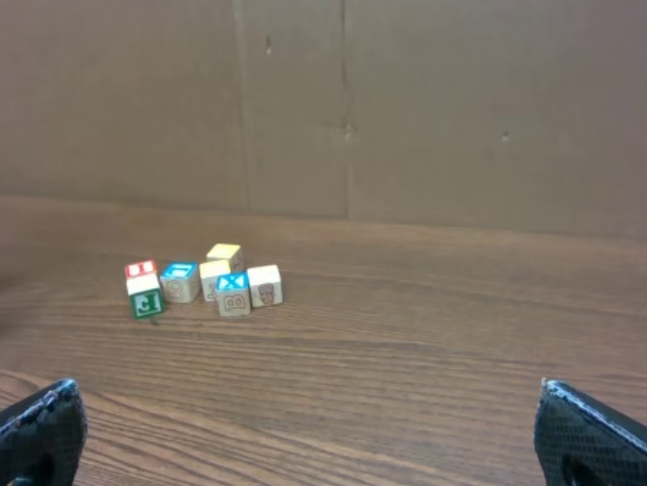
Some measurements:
Tell me how far the end effector's fingertips are from the blue-sided lion block at (182, 286). In mm, please. 400 millimetres
